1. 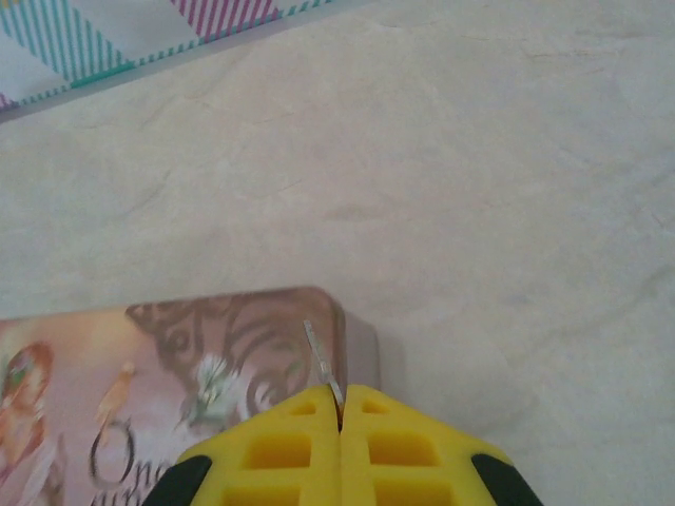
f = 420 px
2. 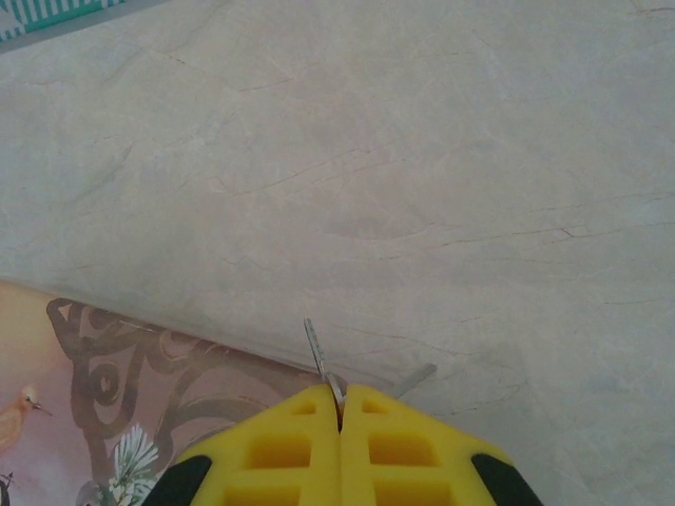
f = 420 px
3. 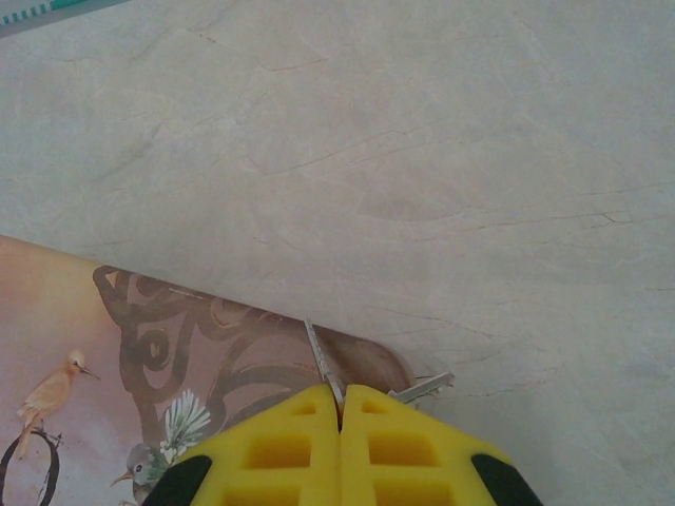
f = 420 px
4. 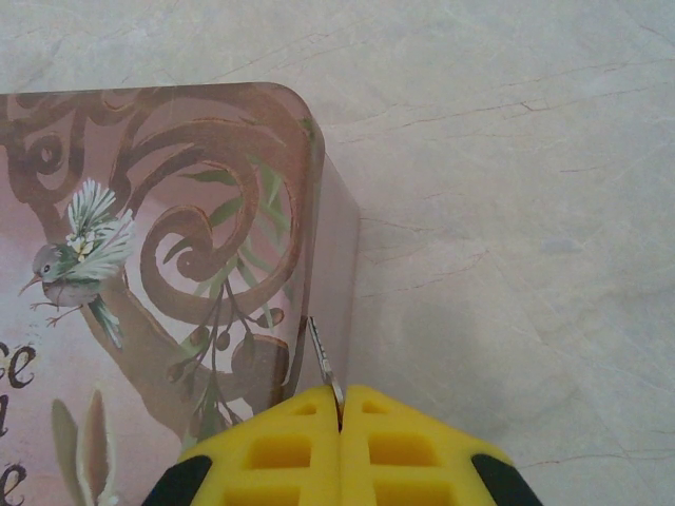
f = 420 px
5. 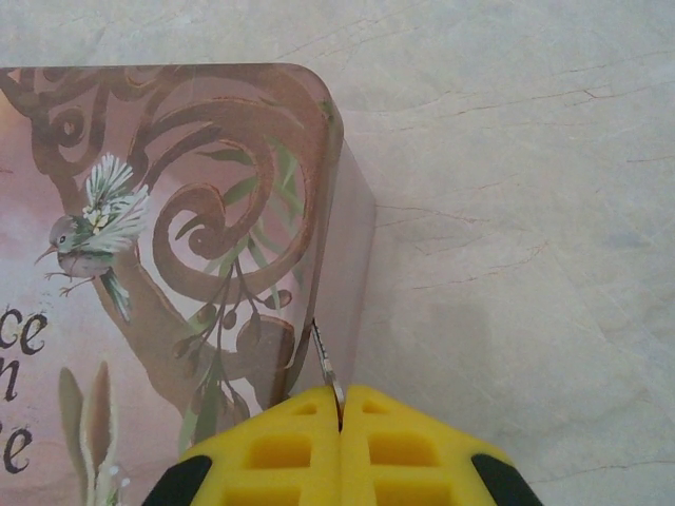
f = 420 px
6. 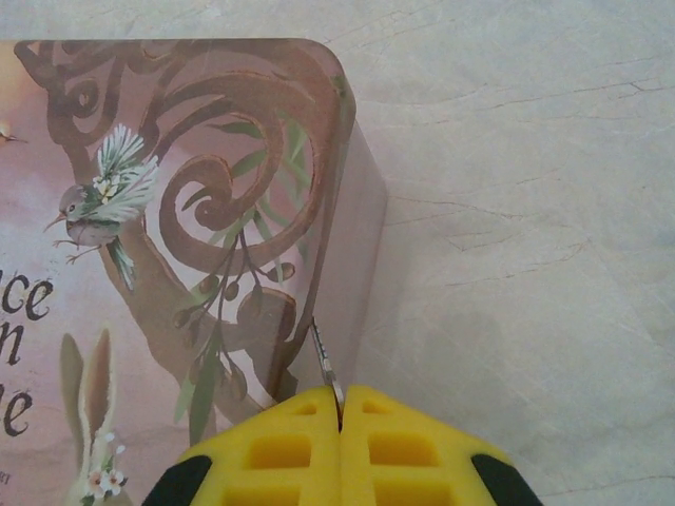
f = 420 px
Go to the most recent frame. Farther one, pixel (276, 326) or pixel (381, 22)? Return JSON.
{"estimate": "pixel (381, 22)"}
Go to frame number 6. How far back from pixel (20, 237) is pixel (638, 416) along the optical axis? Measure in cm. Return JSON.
{"estimate_cm": 2.8}
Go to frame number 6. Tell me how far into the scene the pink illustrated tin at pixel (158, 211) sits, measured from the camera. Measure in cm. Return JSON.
{"estimate_cm": 10.2}
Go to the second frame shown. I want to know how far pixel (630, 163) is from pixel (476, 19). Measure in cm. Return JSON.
{"estimate_cm": 10.5}
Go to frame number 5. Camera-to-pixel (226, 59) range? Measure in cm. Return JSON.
{"estimate_cm": 21.4}
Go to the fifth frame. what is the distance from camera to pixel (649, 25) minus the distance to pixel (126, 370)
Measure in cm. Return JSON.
{"estimate_cm": 6.7}
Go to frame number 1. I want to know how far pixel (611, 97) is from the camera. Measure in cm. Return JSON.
{"estimate_cm": 24.7}
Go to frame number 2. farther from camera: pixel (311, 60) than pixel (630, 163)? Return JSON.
{"estimate": true}
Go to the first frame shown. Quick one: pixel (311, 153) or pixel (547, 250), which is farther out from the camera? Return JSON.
{"estimate": "pixel (311, 153)"}
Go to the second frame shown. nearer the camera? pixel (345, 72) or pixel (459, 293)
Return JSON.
{"estimate": "pixel (459, 293)"}
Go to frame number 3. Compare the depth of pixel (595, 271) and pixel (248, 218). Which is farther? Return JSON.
{"estimate": "pixel (248, 218)"}
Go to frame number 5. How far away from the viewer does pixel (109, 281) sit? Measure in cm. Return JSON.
{"estimate_cm": 10.1}
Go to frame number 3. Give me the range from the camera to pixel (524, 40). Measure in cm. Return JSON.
{"estimate_cm": 20.1}
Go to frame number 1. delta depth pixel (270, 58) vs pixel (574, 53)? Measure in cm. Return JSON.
{"estimate_cm": 9.1}
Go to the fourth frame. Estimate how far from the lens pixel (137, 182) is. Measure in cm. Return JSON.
{"estimate_cm": 10.5}
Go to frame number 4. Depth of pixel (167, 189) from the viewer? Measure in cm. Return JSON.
{"estimate_cm": 10.3}
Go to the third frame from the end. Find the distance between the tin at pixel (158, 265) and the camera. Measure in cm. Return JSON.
{"estimate_cm": 10.0}
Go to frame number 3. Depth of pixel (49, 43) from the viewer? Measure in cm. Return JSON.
{"estimate_cm": 34.1}
